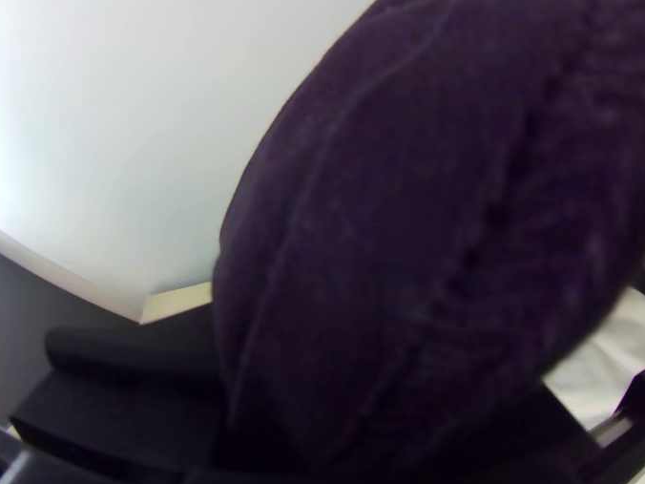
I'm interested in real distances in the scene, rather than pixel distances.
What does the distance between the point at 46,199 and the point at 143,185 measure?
36.8cm

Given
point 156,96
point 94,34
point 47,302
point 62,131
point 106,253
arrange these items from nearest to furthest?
point 94,34 → point 156,96 → point 62,131 → point 106,253 → point 47,302

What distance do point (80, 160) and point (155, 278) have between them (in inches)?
19.59

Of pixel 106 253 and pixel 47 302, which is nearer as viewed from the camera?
pixel 106 253

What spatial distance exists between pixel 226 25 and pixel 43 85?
0.313 m

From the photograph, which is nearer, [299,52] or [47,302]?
[299,52]

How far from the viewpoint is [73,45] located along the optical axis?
257mm

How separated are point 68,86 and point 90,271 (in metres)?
0.842

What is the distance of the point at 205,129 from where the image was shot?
388 mm

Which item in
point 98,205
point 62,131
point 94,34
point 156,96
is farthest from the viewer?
point 98,205

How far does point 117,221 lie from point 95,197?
8.9 cm

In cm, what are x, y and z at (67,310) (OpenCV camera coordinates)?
(-142.2, 44.4, 141.9)

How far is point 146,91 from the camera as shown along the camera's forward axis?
0.330 m

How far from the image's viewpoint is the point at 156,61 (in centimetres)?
29.3

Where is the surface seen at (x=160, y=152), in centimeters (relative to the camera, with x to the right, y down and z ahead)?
(-23.8, -12.9, 42.9)

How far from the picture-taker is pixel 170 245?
686 mm

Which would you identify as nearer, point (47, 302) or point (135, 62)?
point (135, 62)

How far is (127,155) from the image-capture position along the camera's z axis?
0.437 metres

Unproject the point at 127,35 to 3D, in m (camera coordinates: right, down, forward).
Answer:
(-0.213, -0.222, 0.259)

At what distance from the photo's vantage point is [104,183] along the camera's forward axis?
1.664 feet

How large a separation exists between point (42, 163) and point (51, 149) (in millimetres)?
75

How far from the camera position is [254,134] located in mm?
392

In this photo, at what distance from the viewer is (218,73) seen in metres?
0.312
